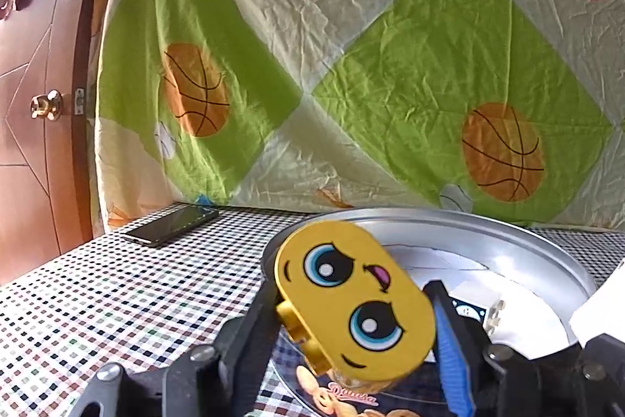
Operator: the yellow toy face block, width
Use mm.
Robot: 42
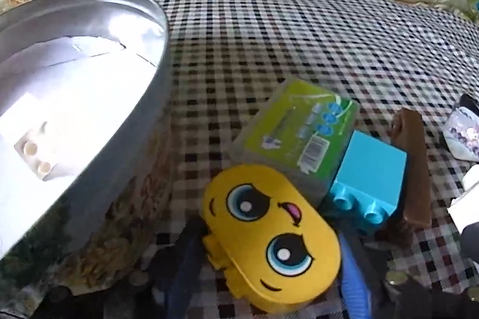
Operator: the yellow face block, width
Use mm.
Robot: 42
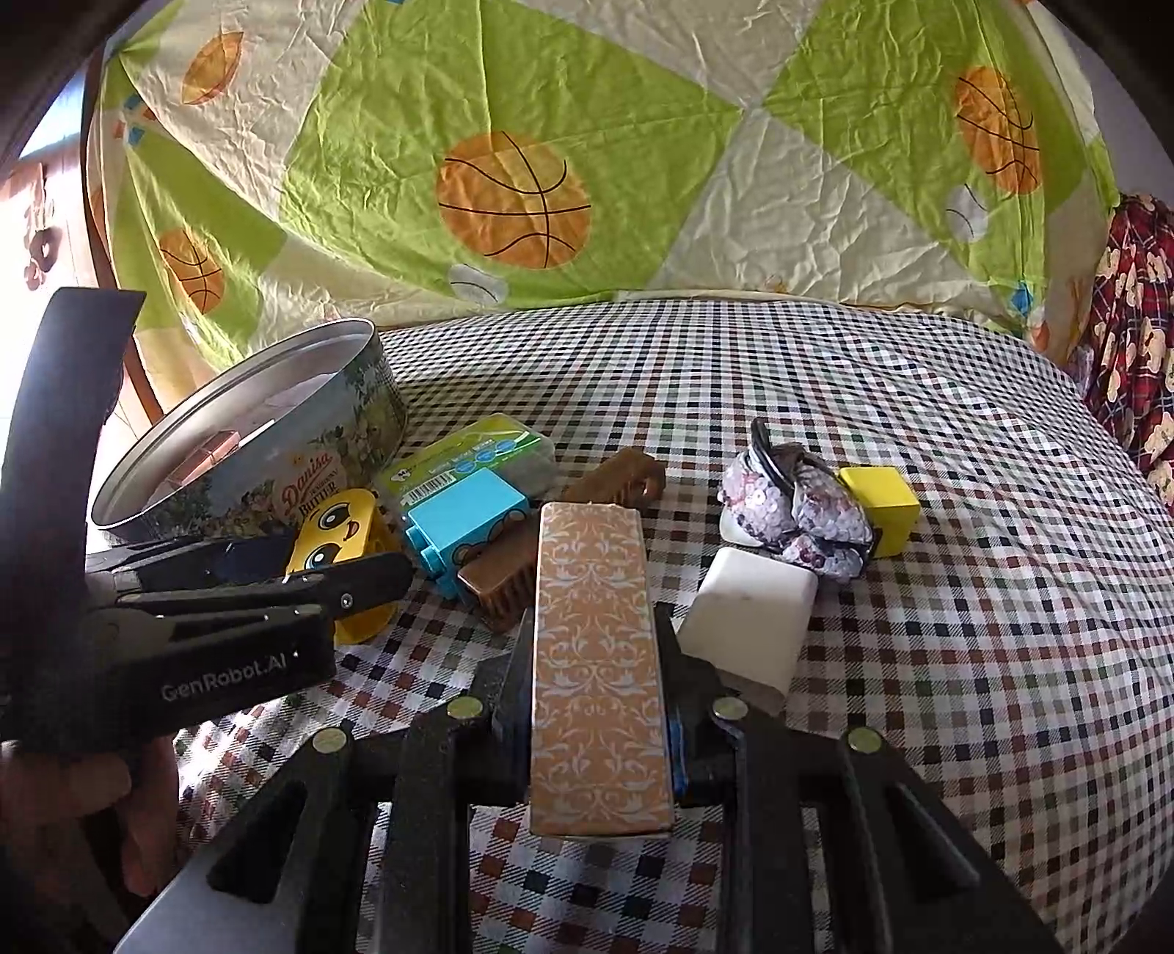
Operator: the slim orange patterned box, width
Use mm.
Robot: 25
